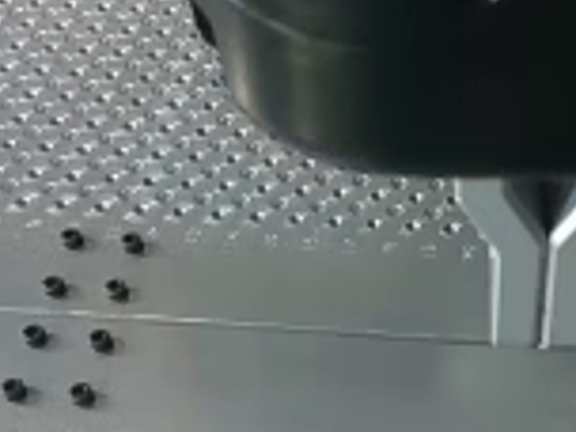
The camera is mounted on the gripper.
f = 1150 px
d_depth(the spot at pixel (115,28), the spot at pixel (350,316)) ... 0.16m
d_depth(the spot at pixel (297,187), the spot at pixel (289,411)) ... 0.09m
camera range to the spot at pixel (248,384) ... 0.53m
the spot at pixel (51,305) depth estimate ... 0.57m
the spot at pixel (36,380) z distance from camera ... 0.54m
